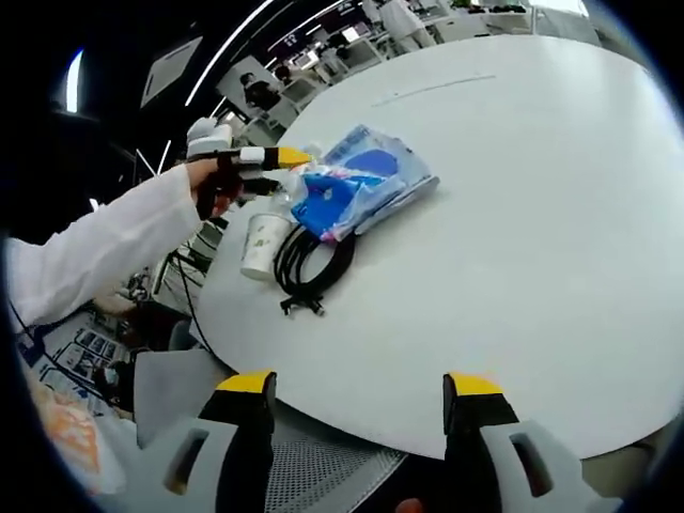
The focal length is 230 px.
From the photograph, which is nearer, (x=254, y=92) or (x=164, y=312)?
(x=164, y=312)

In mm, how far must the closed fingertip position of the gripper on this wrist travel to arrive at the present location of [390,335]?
55

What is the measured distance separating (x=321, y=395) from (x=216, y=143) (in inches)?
13.16

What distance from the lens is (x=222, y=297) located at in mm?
396

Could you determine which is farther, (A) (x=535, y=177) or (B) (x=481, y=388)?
(A) (x=535, y=177)

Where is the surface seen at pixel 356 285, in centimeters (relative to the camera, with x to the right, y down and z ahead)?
(0.0, 1.8, 22.3)

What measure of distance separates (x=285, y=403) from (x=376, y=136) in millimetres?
382

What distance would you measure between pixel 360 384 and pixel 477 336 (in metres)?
0.102

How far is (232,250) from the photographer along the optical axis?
469 millimetres

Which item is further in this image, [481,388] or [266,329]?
[266,329]

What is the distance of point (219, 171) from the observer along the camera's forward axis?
0.767 ft

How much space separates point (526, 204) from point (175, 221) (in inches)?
15.35

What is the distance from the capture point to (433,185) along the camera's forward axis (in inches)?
8.26

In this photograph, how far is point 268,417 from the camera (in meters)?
0.075

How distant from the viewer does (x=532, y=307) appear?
12.3 centimetres

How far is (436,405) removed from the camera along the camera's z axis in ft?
0.435

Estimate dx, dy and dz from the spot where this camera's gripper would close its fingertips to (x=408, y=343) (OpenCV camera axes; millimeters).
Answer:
(30, 4, 40)

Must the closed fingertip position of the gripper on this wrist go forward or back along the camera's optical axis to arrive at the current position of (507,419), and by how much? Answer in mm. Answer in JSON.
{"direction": "back", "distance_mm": 78}

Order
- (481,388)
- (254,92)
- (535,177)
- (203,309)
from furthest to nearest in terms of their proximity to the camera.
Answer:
(254,92), (203,309), (535,177), (481,388)

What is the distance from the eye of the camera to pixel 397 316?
18.4 cm

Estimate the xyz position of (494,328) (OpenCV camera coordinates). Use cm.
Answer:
(9.8, 4.3, 13.5)

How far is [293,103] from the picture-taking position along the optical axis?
2.198 metres

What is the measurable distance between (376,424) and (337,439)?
47 mm

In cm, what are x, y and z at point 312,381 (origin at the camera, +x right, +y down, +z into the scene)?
(-4.3, 11.1, 20.0)

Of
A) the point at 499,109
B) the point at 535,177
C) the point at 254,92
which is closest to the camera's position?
the point at 535,177

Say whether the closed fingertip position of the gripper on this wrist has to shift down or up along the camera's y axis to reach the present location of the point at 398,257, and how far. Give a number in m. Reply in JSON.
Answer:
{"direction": "up", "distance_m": 0.066}

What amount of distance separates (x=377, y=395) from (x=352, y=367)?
3.6 cm
